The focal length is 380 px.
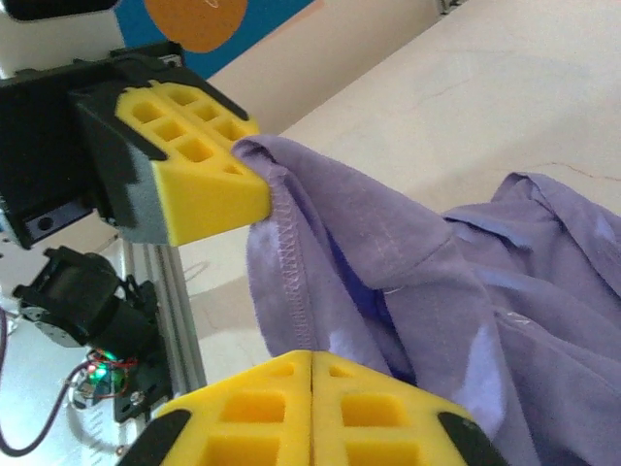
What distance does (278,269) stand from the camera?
138 mm

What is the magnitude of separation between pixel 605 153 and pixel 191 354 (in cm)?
46.0

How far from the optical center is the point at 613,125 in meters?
0.360

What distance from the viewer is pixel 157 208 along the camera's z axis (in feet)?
0.425

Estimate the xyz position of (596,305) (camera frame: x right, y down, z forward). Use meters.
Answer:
(0.203, 0.051, 0.266)

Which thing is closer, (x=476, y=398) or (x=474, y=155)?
(x=476, y=398)

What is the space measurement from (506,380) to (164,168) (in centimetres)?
15.1

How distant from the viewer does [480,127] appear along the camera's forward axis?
44.5 centimetres

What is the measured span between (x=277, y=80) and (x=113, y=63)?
589 mm

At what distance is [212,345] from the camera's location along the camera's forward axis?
0.419 m

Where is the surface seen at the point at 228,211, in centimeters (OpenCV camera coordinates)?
(-2.8, -0.8, 13.2)

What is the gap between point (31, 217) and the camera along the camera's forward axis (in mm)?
149

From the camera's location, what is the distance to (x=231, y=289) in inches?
18.23

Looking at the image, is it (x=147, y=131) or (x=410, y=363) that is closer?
(x=147, y=131)

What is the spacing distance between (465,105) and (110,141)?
0.466 meters

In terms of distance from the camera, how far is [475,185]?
0.391m

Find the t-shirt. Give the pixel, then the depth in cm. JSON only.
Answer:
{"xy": [290, 262], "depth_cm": 13.6}

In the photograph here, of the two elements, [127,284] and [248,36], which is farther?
[248,36]
